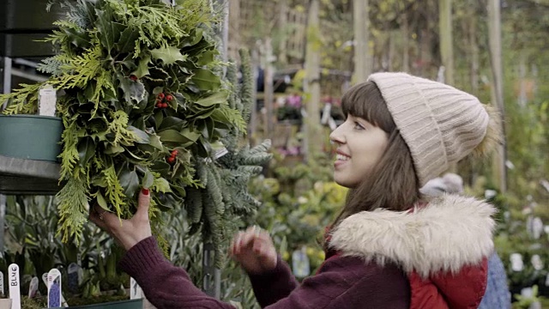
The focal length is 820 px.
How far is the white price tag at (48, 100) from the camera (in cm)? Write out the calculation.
Edges: (48, 84), (46, 115)
True size ≈ 6.1 cm
Apparent size = √((48 - 46)² + (115 - 84)²) = 31 px
Depth = focal length × true size / apparent size = 820 × 6.1 / 31 = 161.4 cm
